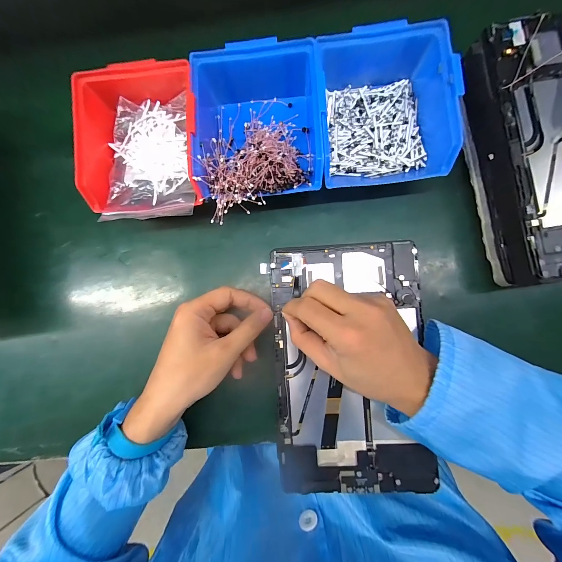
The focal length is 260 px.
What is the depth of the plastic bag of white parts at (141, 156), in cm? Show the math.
Edges: (147, 99), (146, 219)
True size ≈ 13.3 cm
Apparent size = √((147 - 146)² + (219 - 99)²) = 120 px
Depth = focal length · true size / apparent size = 260 · 13.3 / 120 = 28.8 cm
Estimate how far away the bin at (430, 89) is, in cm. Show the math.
Edges: (389, 22), (389, 183)
True size ≈ 16.7 cm
Apparent size = 183 - 22 = 161 px
Depth = focal length · true size / apparent size = 260 · 16.7 / 161 = 27.0 cm
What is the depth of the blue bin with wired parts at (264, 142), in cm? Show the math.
Edges: (257, 39), (257, 204)
True size ≈ 17.3 cm
Apparent size = 204 - 39 = 165 px
Depth = focal length · true size / apparent size = 260 · 17.3 / 165 = 27.3 cm
